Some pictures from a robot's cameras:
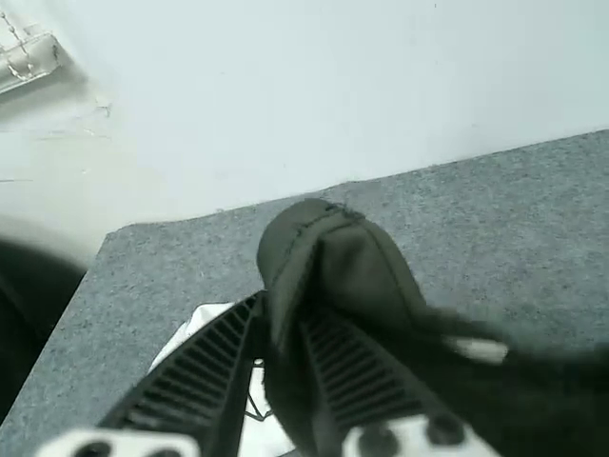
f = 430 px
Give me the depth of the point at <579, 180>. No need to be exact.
The point at <579, 180> is at a depth of 43 cm.
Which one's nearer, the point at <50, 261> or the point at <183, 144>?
Of the point at <50, 261> and the point at <183, 144>, the lower depth value goes to the point at <183, 144>.
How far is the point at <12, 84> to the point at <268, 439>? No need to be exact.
The Euclidean distance from the point at <12, 84> to the point at <268, 439> measures 45 cm.
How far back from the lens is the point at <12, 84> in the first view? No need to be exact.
The z-distance from the camera to the point at <12, 84> in the first view is 47 cm.
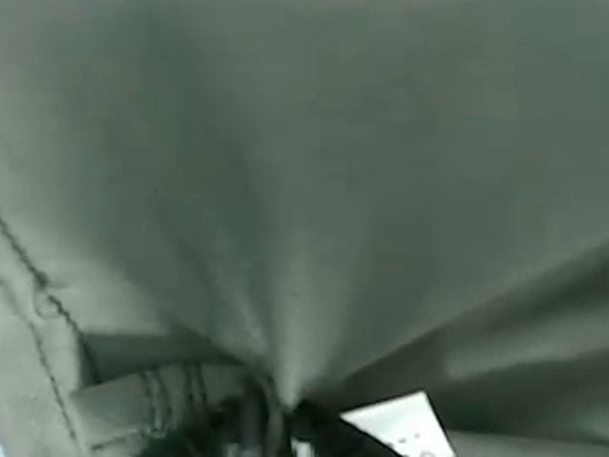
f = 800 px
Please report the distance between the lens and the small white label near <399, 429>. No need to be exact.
The camera sees the small white label near <399, 429> at a depth of 14 cm.
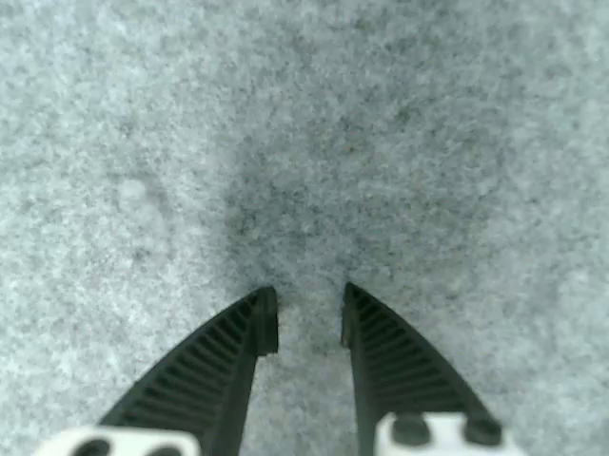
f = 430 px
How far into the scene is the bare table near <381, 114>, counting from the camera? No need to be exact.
The distance between the lens and the bare table near <381, 114> is 11 cm.
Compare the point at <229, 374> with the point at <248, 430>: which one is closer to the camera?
Between the point at <229, 374> and the point at <248, 430>, the lens is nearest to the point at <229, 374>.
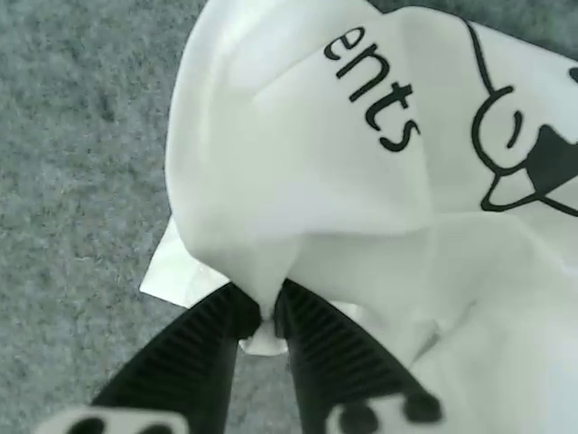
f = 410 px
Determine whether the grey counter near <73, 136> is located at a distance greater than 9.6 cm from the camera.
Yep.
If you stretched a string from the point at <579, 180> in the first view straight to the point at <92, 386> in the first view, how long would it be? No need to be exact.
In the real scene, the point at <579, 180> in the first view and the point at <92, 386> in the first view are separated by 54 cm, point to point.
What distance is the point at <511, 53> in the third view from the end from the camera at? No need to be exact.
Along the camera's viewing axis, the point at <511, 53> in the third view from the end is 11 cm out.
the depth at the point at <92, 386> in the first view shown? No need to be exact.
Relative to the camera, the point at <92, 386> in the first view shown sits at a depth of 46 cm.
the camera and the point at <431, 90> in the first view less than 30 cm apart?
Nope.
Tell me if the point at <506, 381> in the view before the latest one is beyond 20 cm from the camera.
Nope.
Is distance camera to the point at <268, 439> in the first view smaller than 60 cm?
Yep.
